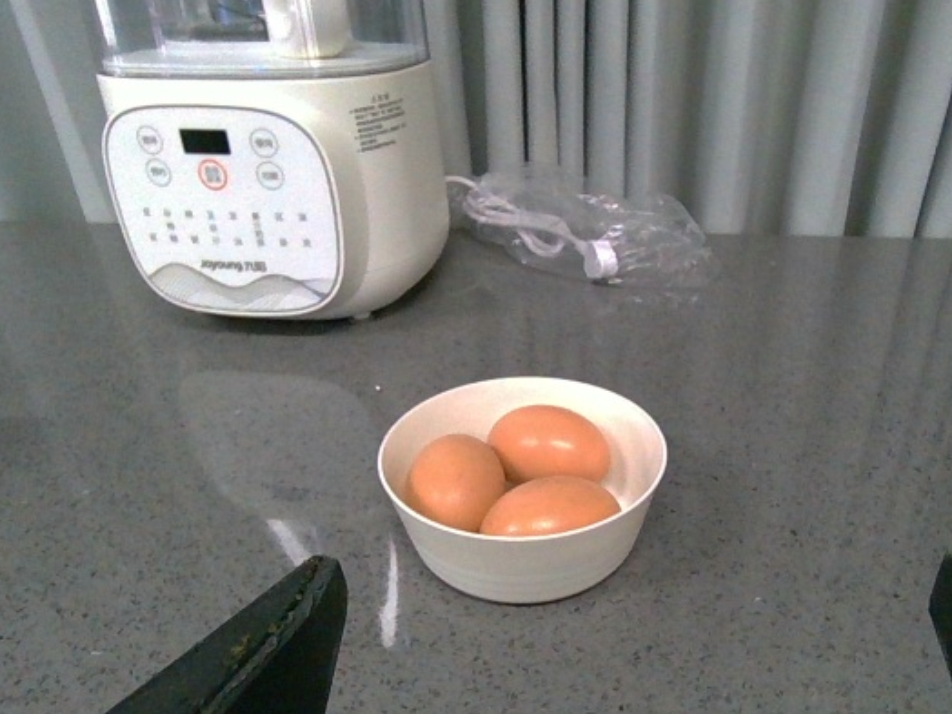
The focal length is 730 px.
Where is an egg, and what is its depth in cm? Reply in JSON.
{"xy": [542, 505], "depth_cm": 27.3}
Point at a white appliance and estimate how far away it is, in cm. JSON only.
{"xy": [277, 169], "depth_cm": 43.1}
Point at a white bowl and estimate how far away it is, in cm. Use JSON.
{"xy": [489, 567], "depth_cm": 26.7}
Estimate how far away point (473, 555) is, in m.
0.264
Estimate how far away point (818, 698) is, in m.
0.250
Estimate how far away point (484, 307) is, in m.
0.550
